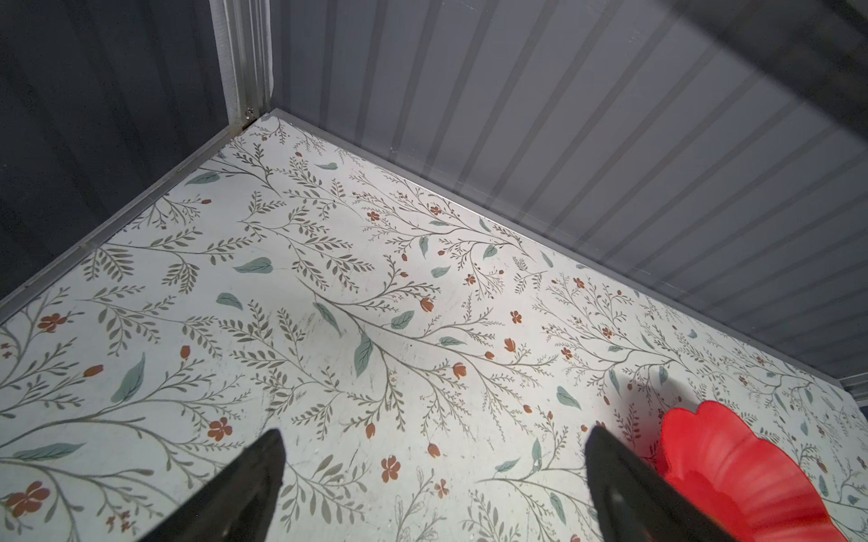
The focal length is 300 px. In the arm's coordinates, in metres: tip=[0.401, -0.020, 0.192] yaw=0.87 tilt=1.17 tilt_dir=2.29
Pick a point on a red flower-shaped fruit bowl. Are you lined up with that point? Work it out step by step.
Red flower-shaped fruit bowl: pixel (728, 469)
Going straight down, the gripper lands at: (348, 499)
Offset right in the image ~ 0.417 m
Offset up in the image ~ 0.031 m
Image right, in the arm's axes = (cos(yaw), sin(yaw)) = (cos(0.87), sin(0.87)) = (0.645, 0.764)
Image up, in the arm's axes = (-sin(yaw), cos(yaw)) = (-0.764, 0.645)
Move = offset right * image right + offset up * image up = 0.417 * (0.645, 0.764) + 0.031 * (-0.764, 0.645) = (0.245, 0.339) m
Goal = tip + move = (0.401, -0.020) + (0.245, 0.339) = (0.646, 0.319) m
Length of the move = sqrt(0.245**2 + 0.339**2) = 0.418 m
Lined up (within 0.02 m)? 0.418 >= 0.02, so no
